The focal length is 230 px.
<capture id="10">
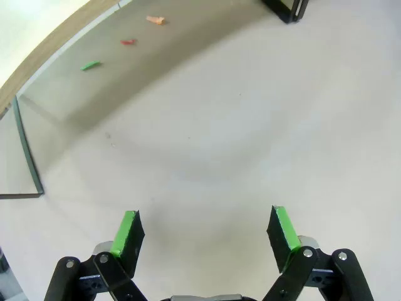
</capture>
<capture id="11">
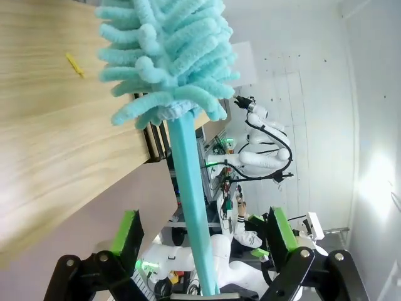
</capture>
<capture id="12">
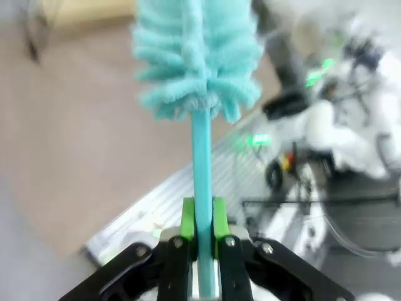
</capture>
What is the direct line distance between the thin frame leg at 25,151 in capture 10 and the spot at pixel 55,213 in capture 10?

About 0.110 metres

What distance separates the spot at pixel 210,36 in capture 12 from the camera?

About 0.107 metres

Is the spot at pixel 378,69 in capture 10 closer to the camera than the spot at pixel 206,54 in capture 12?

No

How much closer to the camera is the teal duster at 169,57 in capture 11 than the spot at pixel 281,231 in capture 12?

0.927 metres

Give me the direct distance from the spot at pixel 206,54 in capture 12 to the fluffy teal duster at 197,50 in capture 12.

About 0.007 metres

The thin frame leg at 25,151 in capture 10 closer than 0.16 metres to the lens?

No

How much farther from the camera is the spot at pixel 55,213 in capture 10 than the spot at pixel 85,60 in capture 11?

0.070 metres

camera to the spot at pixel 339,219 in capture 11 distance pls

About 3.465 metres

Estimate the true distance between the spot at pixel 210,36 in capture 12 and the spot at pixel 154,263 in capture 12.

About 0.117 metres

